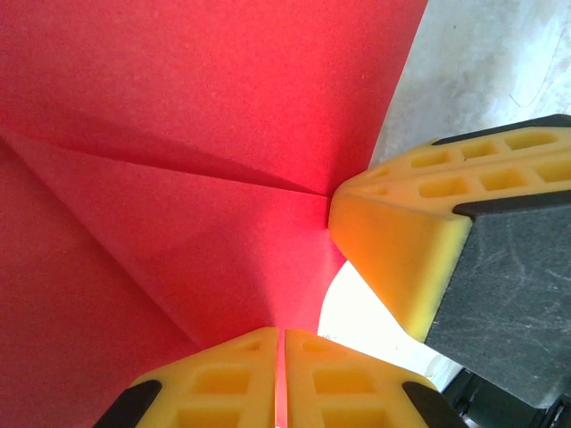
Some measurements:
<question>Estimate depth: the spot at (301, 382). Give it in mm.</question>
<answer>approximately 64 millimetres</answer>
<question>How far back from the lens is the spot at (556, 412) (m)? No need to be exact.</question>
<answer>approximately 0.30 metres</answer>
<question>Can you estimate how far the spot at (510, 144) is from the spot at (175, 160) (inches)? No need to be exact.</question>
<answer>approximately 3 inches</answer>
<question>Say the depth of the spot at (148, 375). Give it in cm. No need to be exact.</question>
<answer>approximately 7 centimetres</answer>
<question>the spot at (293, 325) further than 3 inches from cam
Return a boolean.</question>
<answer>true</answer>
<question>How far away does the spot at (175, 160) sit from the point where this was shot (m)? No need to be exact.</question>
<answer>approximately 0.07 metres</answer>
